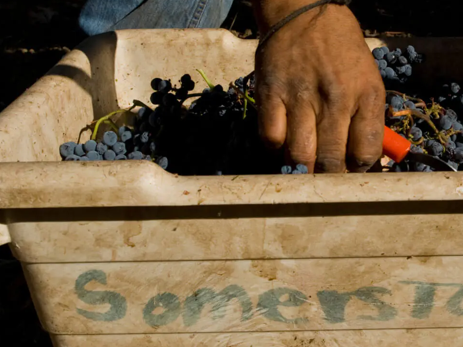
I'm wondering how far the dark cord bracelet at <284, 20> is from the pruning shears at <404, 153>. 14.8 centimeters.
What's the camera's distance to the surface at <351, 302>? 72.1 centimeters.
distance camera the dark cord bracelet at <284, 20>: 69.9 centimeters.
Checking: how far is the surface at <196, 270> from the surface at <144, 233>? 4.5 centimeters.
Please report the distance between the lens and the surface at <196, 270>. 70.2 centimeters.
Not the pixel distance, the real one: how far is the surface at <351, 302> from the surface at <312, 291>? 2.9 centimeters.
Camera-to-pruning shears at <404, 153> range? 77.9 centimeters.
